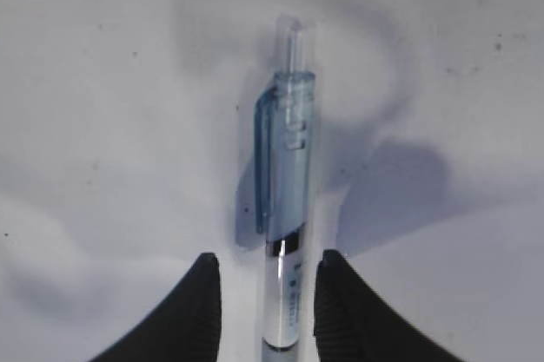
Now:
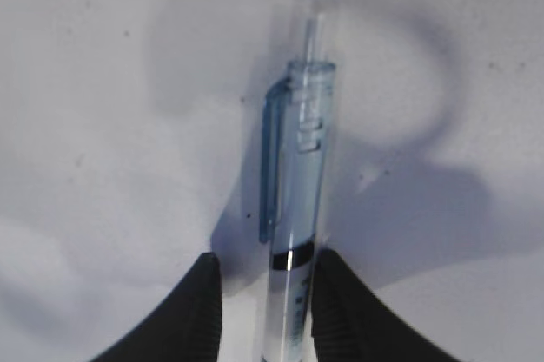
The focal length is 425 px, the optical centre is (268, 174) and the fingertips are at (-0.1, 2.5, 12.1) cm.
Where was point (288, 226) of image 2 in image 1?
[281, 215]
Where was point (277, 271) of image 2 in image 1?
[273, 257]
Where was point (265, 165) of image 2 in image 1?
[258, 163]
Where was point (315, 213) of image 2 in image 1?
[304, 204]
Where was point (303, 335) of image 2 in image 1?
[299, 318]
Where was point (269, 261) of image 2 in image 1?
[265, 249]
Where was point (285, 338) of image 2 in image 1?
[282, 318]
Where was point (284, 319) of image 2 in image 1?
[280, 301]
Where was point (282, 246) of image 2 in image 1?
[276, 234]
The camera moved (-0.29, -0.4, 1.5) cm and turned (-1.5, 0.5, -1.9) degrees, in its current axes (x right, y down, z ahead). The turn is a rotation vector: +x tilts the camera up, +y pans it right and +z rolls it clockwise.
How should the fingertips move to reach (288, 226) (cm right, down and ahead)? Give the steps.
Same point in image 1: (281, 215)
Lens distortion: small
Without the rotation = (281, 215) rotated by (1.5, -0.5, 1.9) degrees = (276, 204)
Parallax in y = 204 - 226 = -22 px
Pixels from centre = 204 - 174 = 30 px
Depth = (focal length * move down - pixels from centre * move ahead) / parallax = (425 * (-0.4) - 30 * 1.5) / (-22) = (-170 - 45) / (-22) = -215 / (-22) = 9.8 cm
Right of the camera = (x - centre x) * depth / focal length = (288 - 268) * 9.8 / 425 = 0.5 cm
Down from the camera = (y - centre y) * depth / focal length = (226 - 174) * 9.8 / 425 = 1.2 cm
From the fingertips = (right, down, depth) - fingertips = (0.5, 1.2, 9.8) - (-0.1, 2.5, 12.1) = (0.6, -1.3, -2.3) cm
If I closed now, would that point be between the fingertips? no
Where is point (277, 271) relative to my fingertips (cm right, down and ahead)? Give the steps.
Same point in image 1: (273, 257)
Lens distortion: small
Without the rotation = (273, 257) rotated by (1.5, -0.5, 1.9) degrees = (267, 246)
Parallax in y = 246 - 271 = -25 px
Pixels from centre = 246 - 174 = 72 px
Depth = (focal length * move down - pixels from centre * move ahead) / parallax = (425 * (-0.4) - 72 * 1.5) / (-25) = (-170 - 108) / (-25) = -278 / (-25) = 11.1 cm
Right of the camera = (x - centre x) * depth / focal length = (277 - 268) * 11.1 / 425 = 0.2 cm
Down from the camera = (y - centre y) * depth / focal length = (271 - 174) * 11.1 / 425 = 2.5 cm
From the fingertips = (right, down, depth) - fingertips = (0.2, 2.5, 11.1) - (-0.1, 2.5, 12.1) = (0.3, 0.0, -1.0) cm
If I closed now, would that point be between the fingertips? yes
